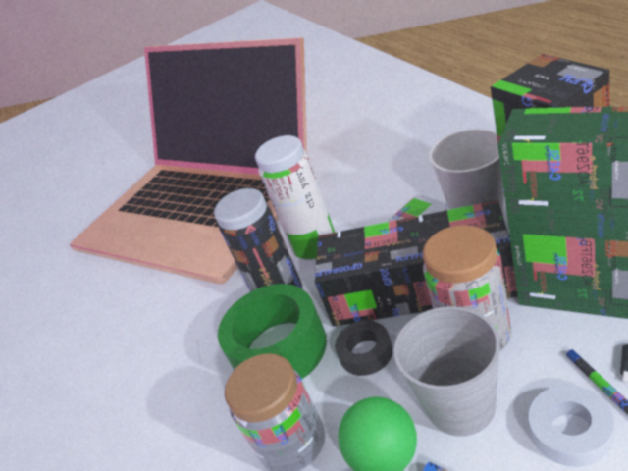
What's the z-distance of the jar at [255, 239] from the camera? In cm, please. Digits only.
66.5
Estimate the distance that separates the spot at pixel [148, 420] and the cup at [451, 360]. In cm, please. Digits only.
32.5
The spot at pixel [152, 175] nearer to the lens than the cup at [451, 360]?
no
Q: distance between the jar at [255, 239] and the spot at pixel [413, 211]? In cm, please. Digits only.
23.6
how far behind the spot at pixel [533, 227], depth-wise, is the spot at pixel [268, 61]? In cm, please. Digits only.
34.3
